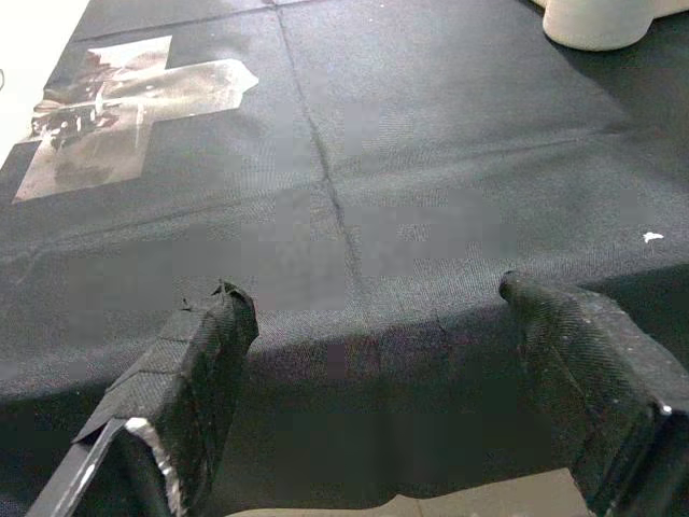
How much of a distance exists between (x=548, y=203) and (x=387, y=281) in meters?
0.07

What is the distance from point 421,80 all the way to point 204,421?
0.22 metres

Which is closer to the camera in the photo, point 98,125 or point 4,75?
point 98,125

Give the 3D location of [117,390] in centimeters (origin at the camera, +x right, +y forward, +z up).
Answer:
(-3.4, 6.5, -1.9)

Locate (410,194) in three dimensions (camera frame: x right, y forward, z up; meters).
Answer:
(0.026, 0.182, 0.027)

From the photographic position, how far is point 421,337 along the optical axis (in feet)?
0.46

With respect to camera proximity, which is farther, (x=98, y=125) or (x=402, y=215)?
(x=98, y=125)

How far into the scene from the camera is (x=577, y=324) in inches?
2.96

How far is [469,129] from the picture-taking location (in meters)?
0.21

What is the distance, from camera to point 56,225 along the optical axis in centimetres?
18.7

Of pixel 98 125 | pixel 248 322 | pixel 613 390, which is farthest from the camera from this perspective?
pixel 98 125

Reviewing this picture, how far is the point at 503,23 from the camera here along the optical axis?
27.3 centimetres

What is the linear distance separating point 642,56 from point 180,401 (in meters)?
0.28

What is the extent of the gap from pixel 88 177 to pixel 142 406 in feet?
0.60

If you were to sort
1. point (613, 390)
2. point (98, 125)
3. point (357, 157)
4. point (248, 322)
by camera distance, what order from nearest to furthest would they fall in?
point (613, 390) → point (248, 322) → point (357, 157) → point (98, 125)

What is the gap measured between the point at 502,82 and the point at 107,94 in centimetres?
22.5

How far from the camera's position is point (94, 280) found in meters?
0.17

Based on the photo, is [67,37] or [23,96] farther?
[67,37]

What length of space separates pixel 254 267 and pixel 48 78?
0.737 ft

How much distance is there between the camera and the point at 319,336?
143 mm

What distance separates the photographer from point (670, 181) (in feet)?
0.57

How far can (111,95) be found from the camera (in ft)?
0.83

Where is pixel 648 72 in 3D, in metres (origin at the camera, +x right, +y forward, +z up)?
(0.153, 0.223, 0.097)
